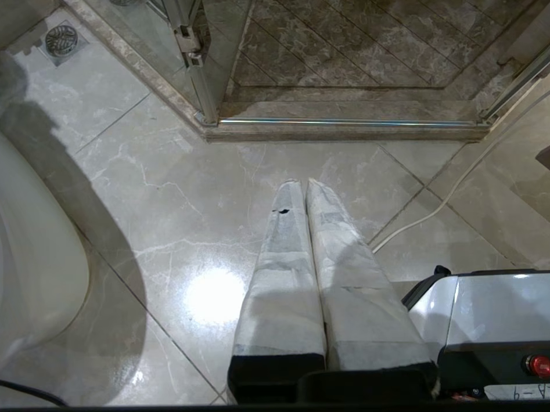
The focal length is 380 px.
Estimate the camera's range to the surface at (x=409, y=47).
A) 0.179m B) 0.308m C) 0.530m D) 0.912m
D) 0.912m

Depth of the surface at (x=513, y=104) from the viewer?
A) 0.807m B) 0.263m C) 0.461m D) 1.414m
A) 0.807m

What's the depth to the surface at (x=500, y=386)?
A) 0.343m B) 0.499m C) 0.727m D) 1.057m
B) 0.499m

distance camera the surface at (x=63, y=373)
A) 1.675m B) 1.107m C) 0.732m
C) 0.732m

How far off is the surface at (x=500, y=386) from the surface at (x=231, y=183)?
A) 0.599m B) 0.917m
A) 0.599m

